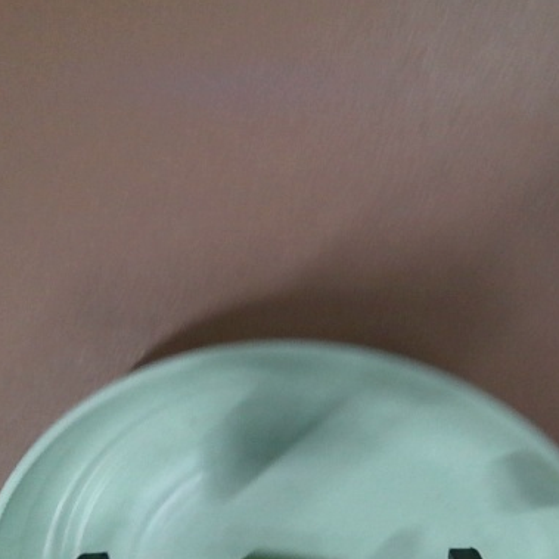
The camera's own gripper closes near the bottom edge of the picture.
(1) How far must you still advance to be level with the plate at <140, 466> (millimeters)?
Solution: 66 mm
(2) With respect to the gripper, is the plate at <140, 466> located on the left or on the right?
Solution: Left
